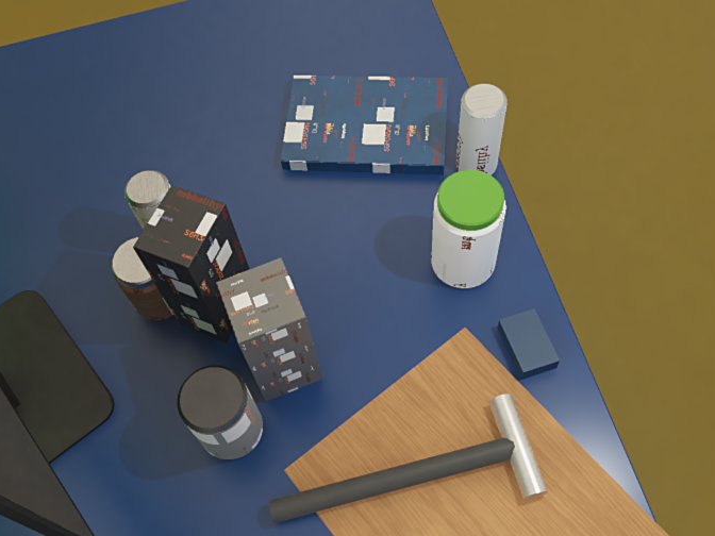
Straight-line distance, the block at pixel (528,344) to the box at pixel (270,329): 31 cm.
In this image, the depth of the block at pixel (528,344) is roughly 93 cm.
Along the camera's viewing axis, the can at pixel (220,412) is 82 cm out.
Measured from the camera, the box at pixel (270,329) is 79 cm away.
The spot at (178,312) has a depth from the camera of 95 cm.
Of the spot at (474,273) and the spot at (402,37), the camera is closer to the spot at (474,273).
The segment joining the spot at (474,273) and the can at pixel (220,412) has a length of 34 cm.
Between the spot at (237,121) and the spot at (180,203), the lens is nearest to the spot at (180,203).
